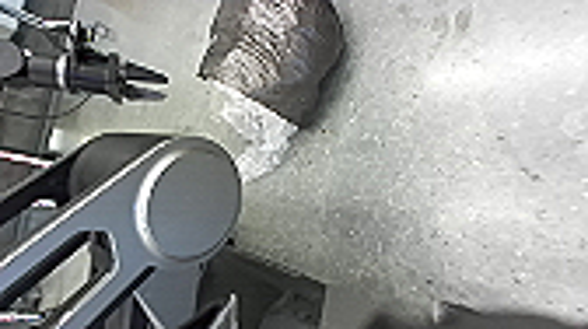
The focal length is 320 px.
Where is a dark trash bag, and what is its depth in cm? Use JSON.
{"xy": [278, 36], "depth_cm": 59.7}
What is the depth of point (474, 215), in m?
0.489
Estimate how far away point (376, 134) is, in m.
0.615
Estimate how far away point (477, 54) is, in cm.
53.3
